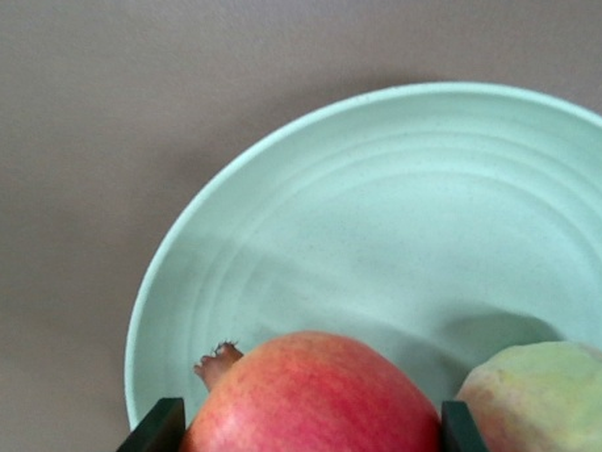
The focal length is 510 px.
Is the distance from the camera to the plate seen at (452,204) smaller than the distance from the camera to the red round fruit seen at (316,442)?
No

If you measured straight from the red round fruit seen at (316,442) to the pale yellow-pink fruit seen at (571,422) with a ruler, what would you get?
8.5 cm

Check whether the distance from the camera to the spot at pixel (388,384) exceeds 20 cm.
No

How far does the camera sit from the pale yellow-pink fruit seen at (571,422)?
14.8 cm

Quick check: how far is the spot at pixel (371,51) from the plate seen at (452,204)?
6.3 cm

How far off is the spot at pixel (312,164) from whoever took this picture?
17.9 cm

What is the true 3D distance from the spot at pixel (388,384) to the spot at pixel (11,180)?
15.8 cm

